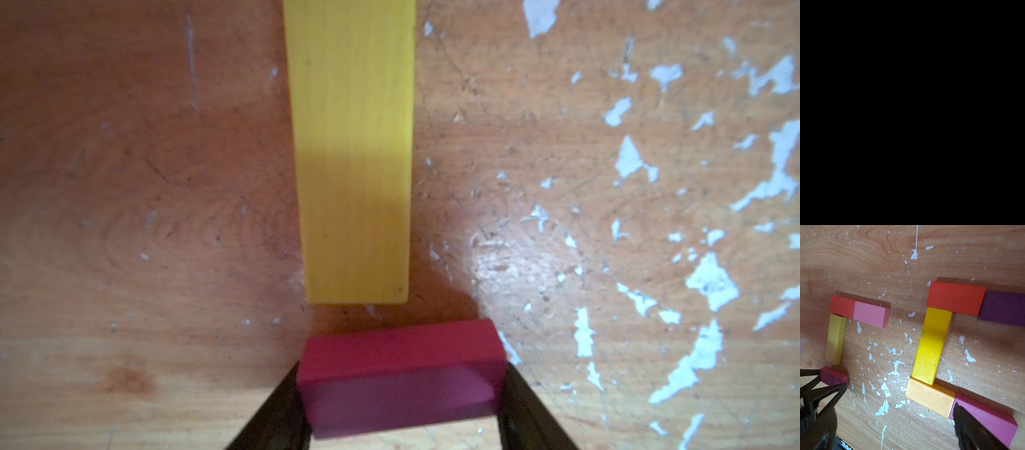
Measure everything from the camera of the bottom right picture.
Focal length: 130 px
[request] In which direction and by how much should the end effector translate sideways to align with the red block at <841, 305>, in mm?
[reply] My estimate is 97 mm left.
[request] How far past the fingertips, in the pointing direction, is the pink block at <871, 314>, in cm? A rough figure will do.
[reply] Roughly 14 cm.
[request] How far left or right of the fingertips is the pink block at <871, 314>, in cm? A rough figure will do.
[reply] Best guess: 4 cm left.
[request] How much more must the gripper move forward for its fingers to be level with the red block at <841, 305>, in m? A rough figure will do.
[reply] That'd be 0.17 m.
